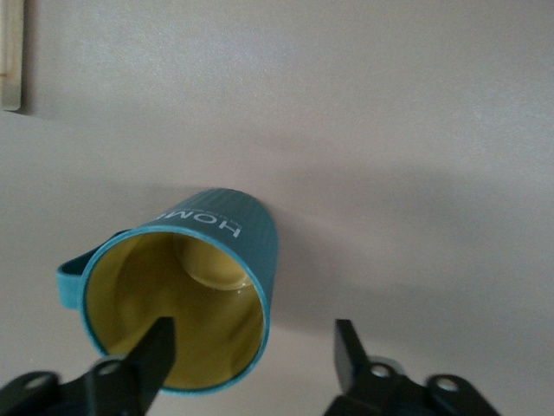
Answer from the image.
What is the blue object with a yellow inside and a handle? A mug
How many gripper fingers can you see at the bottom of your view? Two
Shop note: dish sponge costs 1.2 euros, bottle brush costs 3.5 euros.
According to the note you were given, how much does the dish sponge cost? 1.2 euros
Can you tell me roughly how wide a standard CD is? About 12 centimetres
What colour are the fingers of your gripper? Black
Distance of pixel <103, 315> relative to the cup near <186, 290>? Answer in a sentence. The real-world distance between the cup near <186, 290> and pixel <103, 315> is approximately 7.1 cm.
